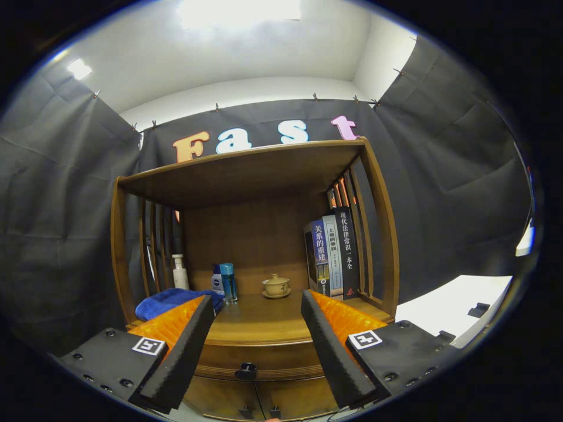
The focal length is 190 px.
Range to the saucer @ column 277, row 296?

It's 52 cm away.

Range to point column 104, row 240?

It's 67 cm away.

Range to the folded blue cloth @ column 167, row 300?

It's 35 cm away.

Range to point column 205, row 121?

It's 125 cm away.

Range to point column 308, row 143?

It's 35 cm away.

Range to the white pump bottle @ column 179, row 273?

It's 50 cm away.

